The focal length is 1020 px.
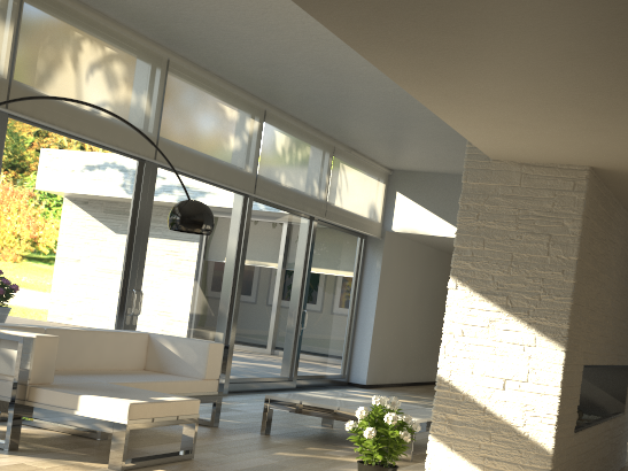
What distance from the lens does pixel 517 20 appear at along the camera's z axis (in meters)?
3.10

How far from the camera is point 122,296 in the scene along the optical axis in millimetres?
8709

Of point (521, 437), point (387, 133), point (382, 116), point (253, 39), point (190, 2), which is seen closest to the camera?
point (521, 437)

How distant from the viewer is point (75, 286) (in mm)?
8126

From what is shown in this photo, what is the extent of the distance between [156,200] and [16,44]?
222cm

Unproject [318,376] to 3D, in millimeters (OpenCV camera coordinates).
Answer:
(60, 1828, 13154)

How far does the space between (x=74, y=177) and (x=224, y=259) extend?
255cm

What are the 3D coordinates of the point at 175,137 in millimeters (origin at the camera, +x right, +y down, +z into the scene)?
(-1227, -864, 9136)

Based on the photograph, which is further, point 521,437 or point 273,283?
point 273,283

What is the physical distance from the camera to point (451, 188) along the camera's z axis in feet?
45.2

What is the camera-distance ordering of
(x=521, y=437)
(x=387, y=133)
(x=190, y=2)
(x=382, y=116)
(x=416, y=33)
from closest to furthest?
(x=416, y=33) → (x=521, y=437) → (x=190, y=2) → (x=382, y=116) → (x=387, y=133)

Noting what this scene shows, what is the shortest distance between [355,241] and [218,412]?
6337 mm

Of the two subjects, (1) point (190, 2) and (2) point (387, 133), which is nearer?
(1) point (190, 2)

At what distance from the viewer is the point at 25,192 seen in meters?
7.51

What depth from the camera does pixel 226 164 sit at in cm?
1001

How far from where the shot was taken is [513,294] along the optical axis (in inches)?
217

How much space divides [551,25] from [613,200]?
3458mm

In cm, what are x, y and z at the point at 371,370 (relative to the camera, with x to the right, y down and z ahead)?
(80, 188, 1407)

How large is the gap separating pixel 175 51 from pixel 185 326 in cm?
257

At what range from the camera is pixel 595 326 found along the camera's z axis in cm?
623

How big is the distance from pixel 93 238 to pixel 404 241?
7.25m

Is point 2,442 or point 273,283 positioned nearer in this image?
point 2,442

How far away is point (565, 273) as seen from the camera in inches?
213
